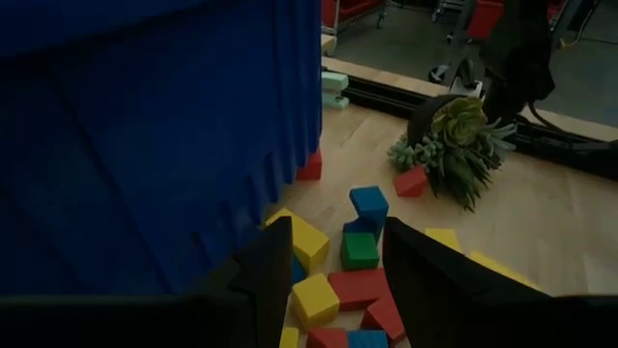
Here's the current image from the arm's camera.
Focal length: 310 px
What's the straight-line gap from fingertip to the blue block seen at (299,275)?
A: 14.4 inches
B: 7.8 inches
C: 4.2 inches
D: 26.4 inches
B

